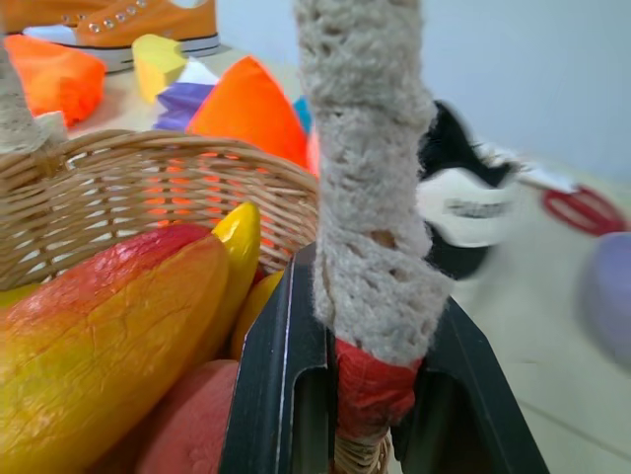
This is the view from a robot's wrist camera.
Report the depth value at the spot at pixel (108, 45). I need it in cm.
Approximately 50.1 cm
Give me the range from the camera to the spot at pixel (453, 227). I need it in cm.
Approximately 22.5 cm
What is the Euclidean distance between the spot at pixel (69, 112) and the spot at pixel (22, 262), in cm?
Approximately 25.9 cm
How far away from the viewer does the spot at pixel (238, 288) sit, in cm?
Approximately 15.9 cm
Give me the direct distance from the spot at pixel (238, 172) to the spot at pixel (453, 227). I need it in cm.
Approximately 12.6 cm
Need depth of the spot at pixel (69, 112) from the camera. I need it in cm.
Approximately 38.9 cm
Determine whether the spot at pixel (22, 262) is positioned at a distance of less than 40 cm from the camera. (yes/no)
Yes
